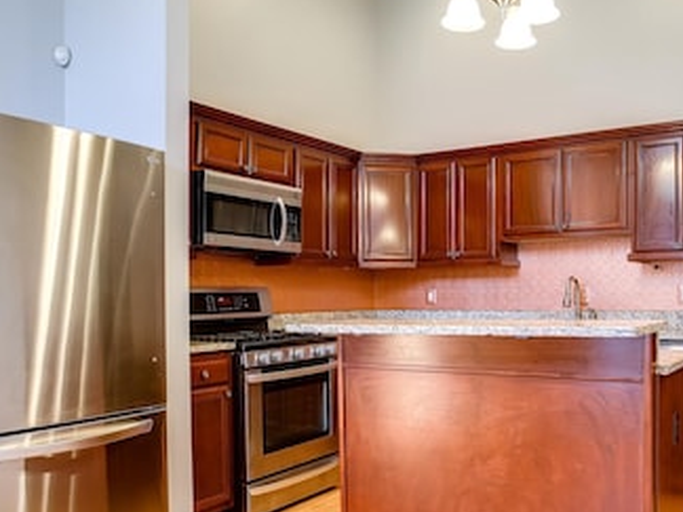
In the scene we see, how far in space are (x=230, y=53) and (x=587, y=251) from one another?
111 inches

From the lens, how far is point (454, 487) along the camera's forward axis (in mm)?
2442

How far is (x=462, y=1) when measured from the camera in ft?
9.06

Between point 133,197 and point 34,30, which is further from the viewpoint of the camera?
point 34,30

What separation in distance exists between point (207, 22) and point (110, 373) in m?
2.57

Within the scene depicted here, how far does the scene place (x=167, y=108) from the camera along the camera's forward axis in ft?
10.7

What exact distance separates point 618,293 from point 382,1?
331 centimetres

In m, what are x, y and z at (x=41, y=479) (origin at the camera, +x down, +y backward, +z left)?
(0.83, -2.65, 1.08)

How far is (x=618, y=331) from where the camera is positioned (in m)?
1.95

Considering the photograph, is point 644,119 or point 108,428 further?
point 644,119

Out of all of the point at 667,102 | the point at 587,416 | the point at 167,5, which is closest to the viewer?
the point at 587,416

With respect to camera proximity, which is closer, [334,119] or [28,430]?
[28,430]

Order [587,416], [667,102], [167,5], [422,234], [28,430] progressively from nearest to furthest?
1. [587,416]
2. [28,430]
3. [167,5]
4. [667,102]
5. [422,234]

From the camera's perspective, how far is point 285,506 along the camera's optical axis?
3907 mm

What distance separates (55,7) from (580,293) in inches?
139

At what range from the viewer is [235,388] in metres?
3.77

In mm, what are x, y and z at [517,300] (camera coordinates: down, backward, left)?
(343, -4944, -1377)

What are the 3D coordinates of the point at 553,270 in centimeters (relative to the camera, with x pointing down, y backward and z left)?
(11, -476, -160)

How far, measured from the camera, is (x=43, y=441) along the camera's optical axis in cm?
266

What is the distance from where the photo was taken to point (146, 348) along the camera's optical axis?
119 inches

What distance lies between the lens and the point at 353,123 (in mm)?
5681

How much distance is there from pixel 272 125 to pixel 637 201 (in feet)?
8.40

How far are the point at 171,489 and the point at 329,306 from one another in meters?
2.29
